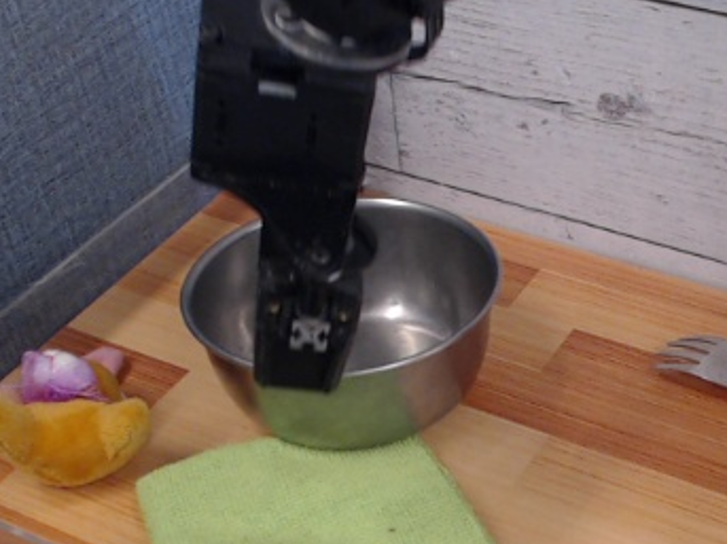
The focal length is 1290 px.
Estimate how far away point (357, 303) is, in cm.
36.4
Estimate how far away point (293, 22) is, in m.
0.335
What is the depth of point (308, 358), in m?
0.390
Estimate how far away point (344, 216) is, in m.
0.359
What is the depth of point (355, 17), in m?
0.327
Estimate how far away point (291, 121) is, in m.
0.348
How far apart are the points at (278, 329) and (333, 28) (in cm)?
8.5
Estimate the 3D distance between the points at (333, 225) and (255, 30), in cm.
5.4
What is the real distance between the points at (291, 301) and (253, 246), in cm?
8.0
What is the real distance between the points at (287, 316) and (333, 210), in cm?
3.2
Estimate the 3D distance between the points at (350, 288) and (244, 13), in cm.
7.7
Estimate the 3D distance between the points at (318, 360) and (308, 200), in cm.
5.3
